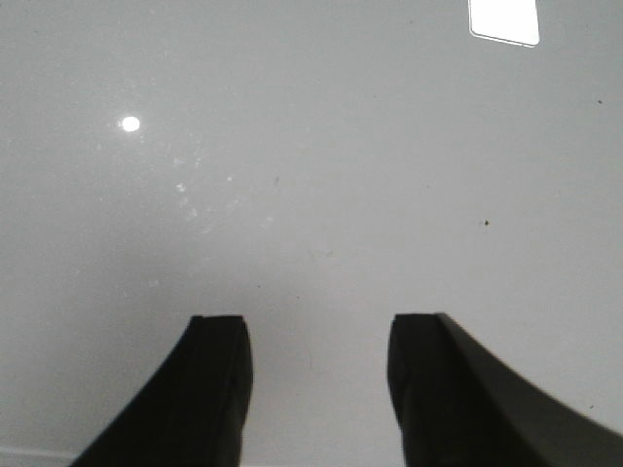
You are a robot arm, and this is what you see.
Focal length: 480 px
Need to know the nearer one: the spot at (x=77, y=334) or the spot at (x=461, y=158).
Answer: spot at (x=77, y=334)
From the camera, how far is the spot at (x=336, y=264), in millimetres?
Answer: 312
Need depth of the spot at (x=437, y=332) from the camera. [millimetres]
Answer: 102
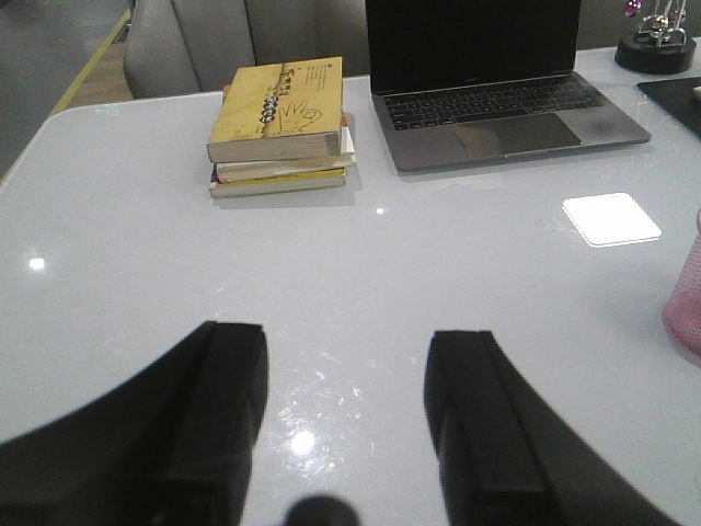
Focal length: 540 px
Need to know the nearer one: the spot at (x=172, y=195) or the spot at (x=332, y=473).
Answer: spot at (x=332, y=473)
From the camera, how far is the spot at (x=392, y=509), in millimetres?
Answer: 333
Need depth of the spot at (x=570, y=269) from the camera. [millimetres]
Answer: 486
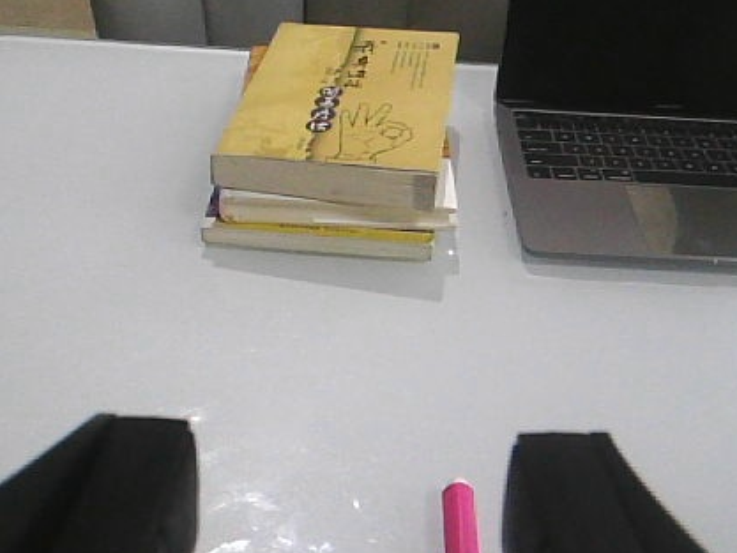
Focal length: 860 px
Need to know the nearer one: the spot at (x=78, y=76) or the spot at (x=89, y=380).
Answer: spot at (x=89, y=380)
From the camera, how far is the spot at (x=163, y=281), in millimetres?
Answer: 548
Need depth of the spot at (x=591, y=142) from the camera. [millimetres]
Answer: 697
